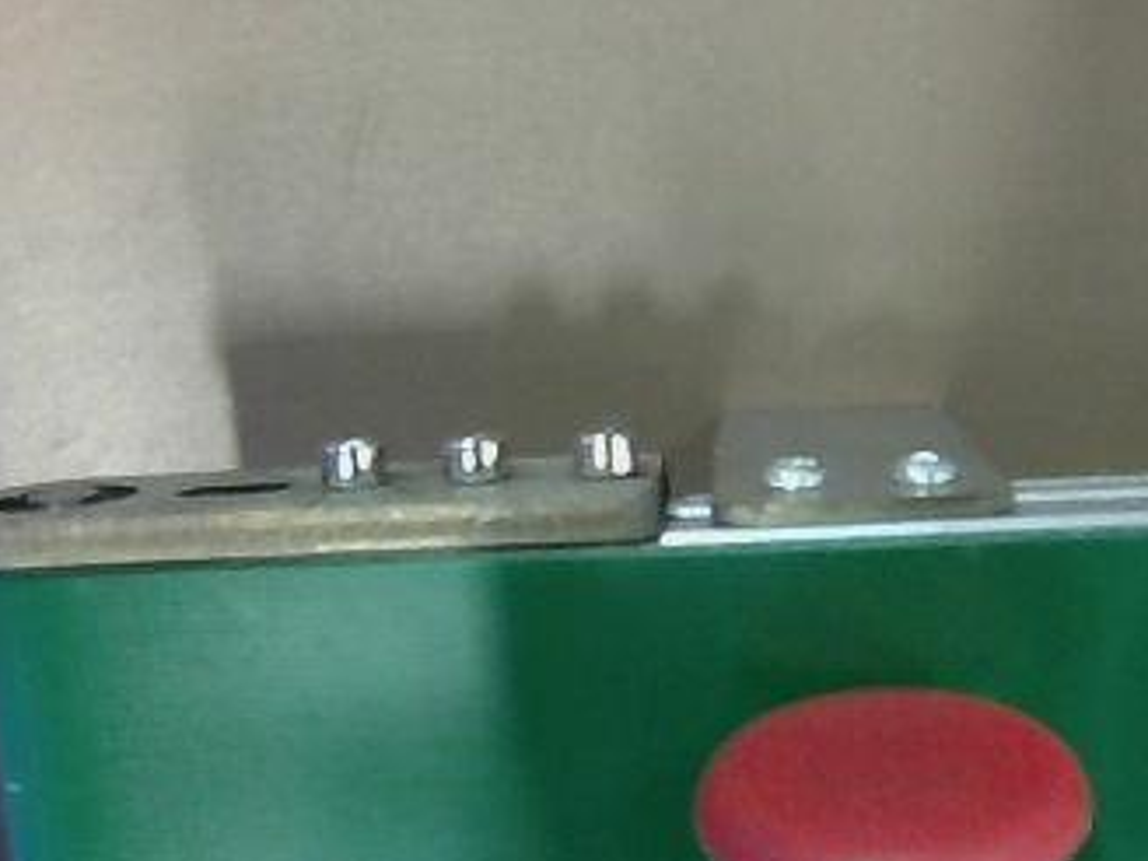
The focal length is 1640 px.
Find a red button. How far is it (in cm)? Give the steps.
Location: (897, 810)
Edges: (698, 808), (1090, 808)
Apparent size = 1090 - 698 = 392 px
Real size ≈ 4.3 cm
Distance = focal length * real size / apparent size = 1640 * 4.3 / 392 = 18.0 cm
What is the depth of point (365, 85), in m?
0.242
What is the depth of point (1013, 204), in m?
0.248
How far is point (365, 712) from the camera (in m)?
0.202
